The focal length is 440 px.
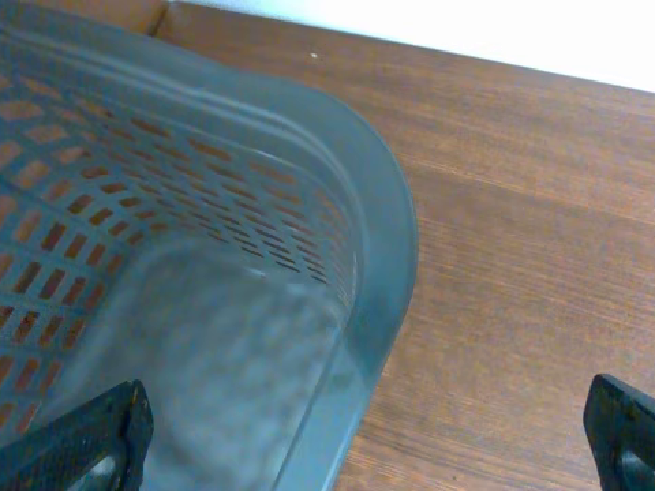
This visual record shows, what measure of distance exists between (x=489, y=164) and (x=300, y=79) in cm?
23.8

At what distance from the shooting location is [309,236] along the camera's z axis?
0.276 metres

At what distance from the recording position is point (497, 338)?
1.306 feet

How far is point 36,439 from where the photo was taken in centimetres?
7.5

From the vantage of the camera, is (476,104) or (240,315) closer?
(240,315)

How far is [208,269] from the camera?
427 mm

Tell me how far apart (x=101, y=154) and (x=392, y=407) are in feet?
1.011

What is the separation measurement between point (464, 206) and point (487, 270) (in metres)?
0.070

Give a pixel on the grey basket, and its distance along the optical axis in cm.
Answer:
(139, 205), 39.5 cm

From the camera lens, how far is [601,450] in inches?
3.25

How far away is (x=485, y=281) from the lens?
0.416 m

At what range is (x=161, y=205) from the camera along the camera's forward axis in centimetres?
38.6

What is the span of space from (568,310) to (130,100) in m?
0.386

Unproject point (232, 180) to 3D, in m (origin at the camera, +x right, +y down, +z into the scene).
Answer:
(-0.049, -0.034, 0.238)

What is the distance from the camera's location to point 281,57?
1.755 feet

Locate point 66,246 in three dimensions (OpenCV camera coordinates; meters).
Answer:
(-0.201, 0.001, 0.363)

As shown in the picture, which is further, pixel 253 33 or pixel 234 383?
pixel 253 33

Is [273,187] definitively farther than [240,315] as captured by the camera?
No
